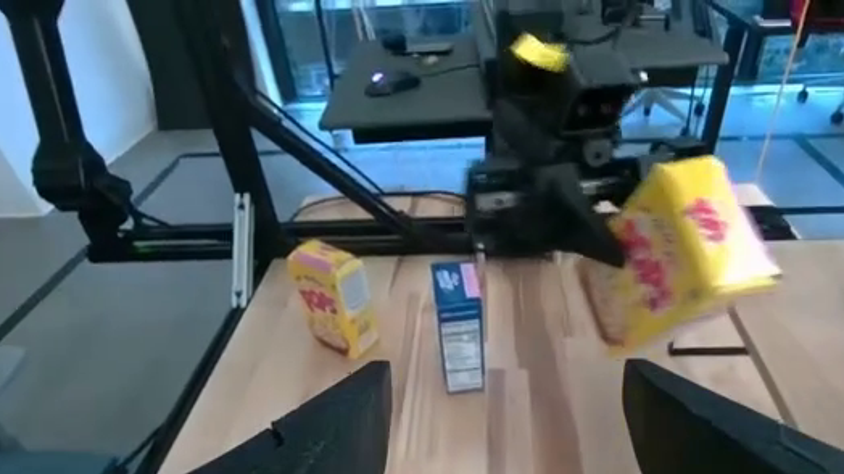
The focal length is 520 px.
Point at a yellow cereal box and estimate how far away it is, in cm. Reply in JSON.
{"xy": [327, 271], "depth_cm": 53.0}
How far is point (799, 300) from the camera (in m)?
0.424
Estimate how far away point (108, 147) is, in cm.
316.4
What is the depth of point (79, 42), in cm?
289.0
